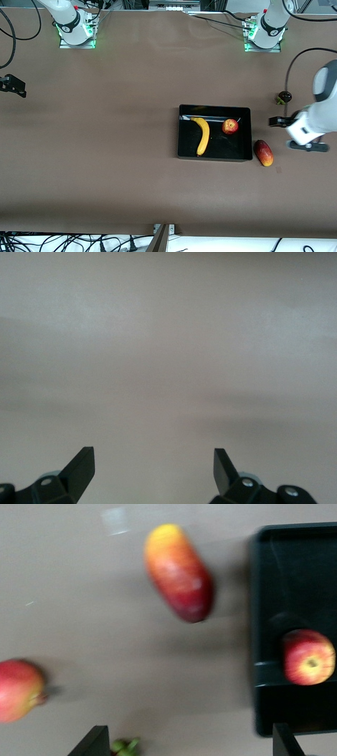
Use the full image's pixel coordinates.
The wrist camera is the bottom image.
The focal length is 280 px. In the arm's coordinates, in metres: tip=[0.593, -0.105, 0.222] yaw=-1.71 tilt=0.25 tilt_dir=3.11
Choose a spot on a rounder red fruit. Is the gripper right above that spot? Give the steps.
Rounder red fruit: at (8, 689)
Going straight down, the gripper lands at: (197, 616)
Error right in the picture ≈ -0.235 m
Error up in the picture ≈ -0.069 m
Picture right, in the arm's axes = (cos(yaw), sin(yaw)) = (cos(-1.71), sin(-1.71)) = (-0.139, -0.990)
Picture up, in the arm's axes = (-sin(yaw), cos(yaw)) = (0.990, -0.139)
Move = error right × picture right + error up × picture up = -0.235 × (-0.139, -0.990) + (-0.069) × (0.990, -0.139) = (-0.036, 0.242) m
Target = tip + move = (0.593, -0.105) + (-0.036, 0.242) = (0.557, 0.137) m
Length of the move = √((-0.036)² + 0.242²) = 0.245 m
Lined up (within 0.02 m)? 0.245 ≥ 0.02, so no
